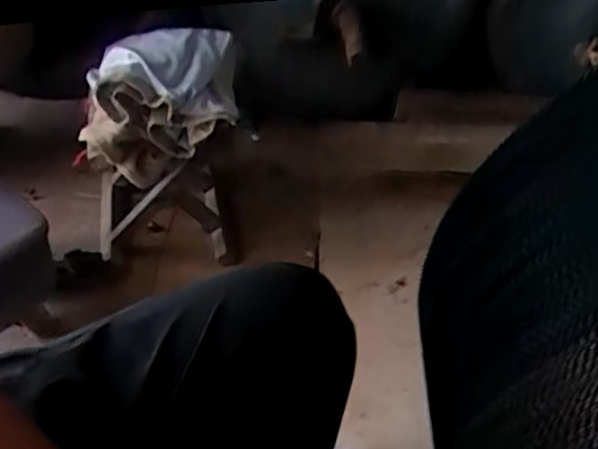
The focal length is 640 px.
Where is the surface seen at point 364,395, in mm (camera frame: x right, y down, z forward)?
(108, 279, 1039)

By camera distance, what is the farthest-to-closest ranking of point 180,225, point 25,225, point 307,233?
1. point 307,233
2. point 180,225
3. point 25,225

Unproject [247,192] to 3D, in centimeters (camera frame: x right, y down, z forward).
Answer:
(-11.5, -7.1, 141.9)

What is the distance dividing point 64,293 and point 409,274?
62.9cm

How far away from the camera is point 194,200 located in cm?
124.0

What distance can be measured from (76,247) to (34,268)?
0.183 metres

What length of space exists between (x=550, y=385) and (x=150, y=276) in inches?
34.11

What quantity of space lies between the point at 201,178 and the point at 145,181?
331 mm

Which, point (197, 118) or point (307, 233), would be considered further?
point (307, 233)

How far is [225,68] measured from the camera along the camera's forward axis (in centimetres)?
114.9

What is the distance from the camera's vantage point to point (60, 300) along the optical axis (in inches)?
42.58

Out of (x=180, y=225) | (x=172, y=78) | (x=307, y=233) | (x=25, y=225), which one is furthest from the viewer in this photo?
(x=307, y=233)

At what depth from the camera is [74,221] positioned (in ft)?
4.192

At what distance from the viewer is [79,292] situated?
1101mm

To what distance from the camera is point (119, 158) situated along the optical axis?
97.0 centimetres

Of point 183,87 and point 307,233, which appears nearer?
point 183,87

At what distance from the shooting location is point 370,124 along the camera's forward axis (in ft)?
4.033

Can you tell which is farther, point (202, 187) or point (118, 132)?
point (202, 187)

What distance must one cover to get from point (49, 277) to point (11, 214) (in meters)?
0.154

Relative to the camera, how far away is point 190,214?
4.020 feet

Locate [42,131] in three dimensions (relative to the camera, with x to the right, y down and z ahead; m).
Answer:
(-0.580, -0.210, 1.442)

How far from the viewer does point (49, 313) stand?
41.71 inches

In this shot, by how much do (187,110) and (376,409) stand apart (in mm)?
550
